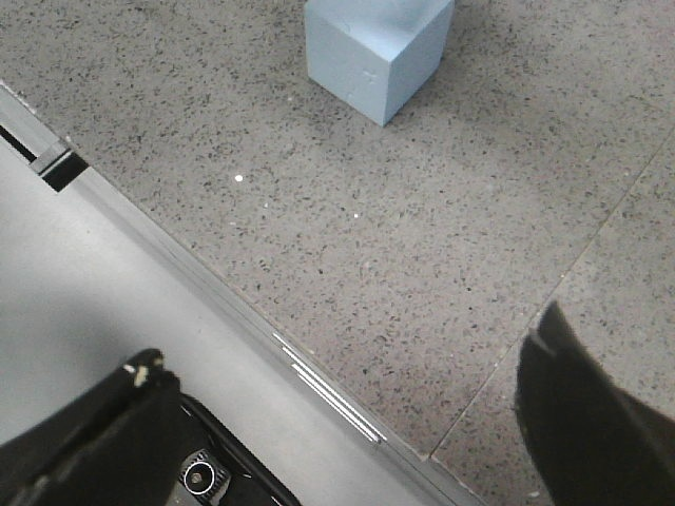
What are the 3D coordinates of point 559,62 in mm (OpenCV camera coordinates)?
(145, -115, 337)

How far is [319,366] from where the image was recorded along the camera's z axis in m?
0.267

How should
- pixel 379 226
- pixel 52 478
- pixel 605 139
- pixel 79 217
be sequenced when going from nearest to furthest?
pixel 52 478 → pixel 379 226 → pixel 605 139 → pixel 79 217

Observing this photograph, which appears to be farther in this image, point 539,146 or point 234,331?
point 234,331

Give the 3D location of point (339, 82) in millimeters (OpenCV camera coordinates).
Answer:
(3, -95, 312)

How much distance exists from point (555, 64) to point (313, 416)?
0.943m

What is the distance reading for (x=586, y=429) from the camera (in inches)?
3.43

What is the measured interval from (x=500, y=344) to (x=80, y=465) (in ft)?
0.757

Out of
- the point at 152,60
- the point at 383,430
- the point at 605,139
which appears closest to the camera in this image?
the point at 383,430

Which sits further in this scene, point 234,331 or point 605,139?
point 234,331

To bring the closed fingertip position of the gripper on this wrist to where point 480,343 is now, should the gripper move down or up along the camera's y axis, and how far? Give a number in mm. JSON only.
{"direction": "down", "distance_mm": 21}

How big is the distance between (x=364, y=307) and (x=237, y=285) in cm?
7.0

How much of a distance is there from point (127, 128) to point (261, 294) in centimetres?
13.6

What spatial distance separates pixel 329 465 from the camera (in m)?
1.085

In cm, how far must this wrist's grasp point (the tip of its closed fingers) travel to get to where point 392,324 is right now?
16.1

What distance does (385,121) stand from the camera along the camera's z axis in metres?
0.316

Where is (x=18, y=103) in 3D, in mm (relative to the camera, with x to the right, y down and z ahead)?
(-199, -87, 331)

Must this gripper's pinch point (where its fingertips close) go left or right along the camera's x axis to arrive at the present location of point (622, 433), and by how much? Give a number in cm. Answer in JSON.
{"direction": "right", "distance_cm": 3.9}

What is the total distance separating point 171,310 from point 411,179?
3.322ft

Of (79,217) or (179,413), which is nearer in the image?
(179,413)

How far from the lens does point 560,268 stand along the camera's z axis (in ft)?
0.940

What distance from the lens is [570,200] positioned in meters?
0.301

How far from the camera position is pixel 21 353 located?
1162mm

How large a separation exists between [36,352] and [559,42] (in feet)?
3.981

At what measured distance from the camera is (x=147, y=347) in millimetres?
1174

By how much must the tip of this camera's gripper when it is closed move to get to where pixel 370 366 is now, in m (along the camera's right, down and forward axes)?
(0.016, 0.032, 0.150)

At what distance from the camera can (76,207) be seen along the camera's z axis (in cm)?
129.7
